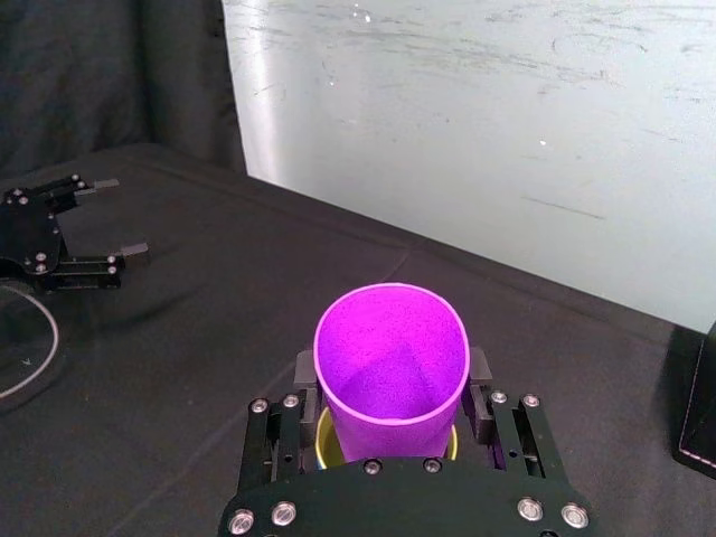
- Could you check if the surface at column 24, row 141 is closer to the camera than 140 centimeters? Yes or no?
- Yes.
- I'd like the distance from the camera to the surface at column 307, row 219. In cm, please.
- Maybe 54.4 centimeters.
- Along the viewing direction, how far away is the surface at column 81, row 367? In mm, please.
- The surface at column 81, row 367 sits about 353 millimeters away.
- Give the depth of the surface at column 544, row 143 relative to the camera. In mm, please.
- Roughly 631 millimeters.
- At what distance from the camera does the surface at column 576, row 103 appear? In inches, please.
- 22.9 inches.
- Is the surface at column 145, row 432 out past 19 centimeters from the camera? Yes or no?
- Yes.
